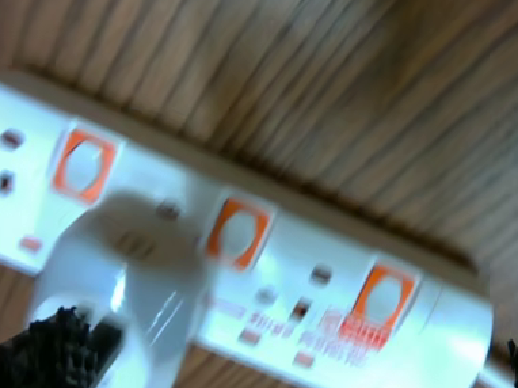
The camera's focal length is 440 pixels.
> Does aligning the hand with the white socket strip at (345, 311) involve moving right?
Yes
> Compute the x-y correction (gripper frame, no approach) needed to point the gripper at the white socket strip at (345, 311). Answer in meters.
right: 0.011; down: 0.035
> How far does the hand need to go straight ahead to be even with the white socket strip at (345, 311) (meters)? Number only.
0.048
